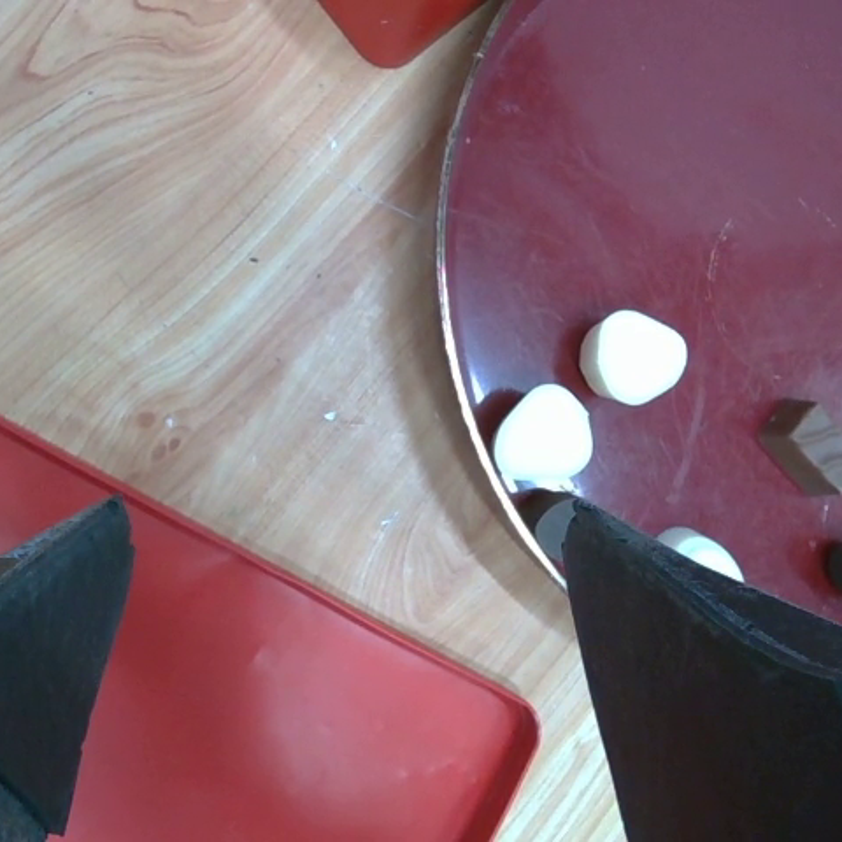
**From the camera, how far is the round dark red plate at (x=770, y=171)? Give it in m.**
approx. 0.287 m

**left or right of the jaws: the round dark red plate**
right

